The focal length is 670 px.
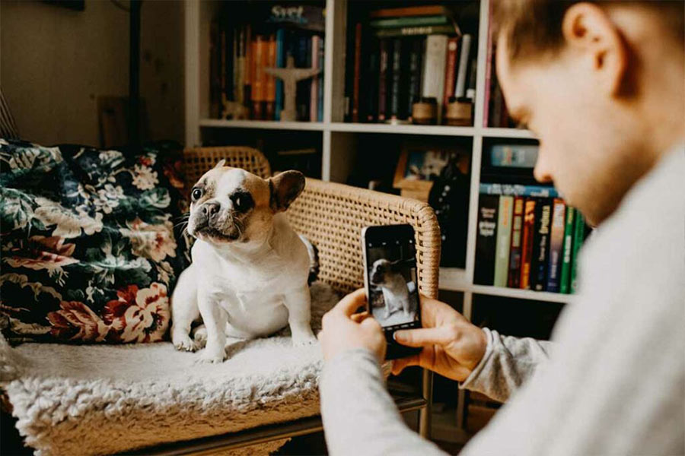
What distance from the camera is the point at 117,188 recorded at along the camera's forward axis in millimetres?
1405

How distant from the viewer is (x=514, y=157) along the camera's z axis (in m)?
1.67

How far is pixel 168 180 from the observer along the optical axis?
1.48 meters

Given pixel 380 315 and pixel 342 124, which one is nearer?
pixel 380 315

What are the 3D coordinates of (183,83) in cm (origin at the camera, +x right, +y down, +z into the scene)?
(-53, -48, 224)

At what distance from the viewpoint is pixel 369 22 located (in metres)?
1.84

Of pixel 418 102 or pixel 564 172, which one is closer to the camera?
pixel 564 172

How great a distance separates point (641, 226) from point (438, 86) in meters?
1.44

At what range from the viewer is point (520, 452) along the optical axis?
1.40 feet

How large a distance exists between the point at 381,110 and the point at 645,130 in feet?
4.56

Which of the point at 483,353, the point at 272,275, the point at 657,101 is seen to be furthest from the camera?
the point at 272,275

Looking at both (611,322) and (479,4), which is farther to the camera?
(479,4)

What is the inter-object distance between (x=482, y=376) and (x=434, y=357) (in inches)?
3.9

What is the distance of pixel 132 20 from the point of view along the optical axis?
1.74 metres

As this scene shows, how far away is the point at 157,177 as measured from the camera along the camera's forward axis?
1458mm

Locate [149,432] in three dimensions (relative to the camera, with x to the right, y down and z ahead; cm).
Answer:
(-28, 29, 97)

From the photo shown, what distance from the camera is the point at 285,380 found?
41.3 inches

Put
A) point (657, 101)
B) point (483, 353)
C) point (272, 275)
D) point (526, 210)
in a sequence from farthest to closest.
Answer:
point (526, 210) > point (272, 275) > point (483, 353) > point (657, 101)

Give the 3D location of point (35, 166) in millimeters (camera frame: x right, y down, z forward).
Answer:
(-586, -117, 1287)

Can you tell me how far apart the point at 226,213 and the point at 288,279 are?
0.19 meters

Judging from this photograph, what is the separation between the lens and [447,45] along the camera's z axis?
1.77 m

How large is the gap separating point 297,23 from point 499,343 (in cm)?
130

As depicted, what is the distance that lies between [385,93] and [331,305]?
68 cm
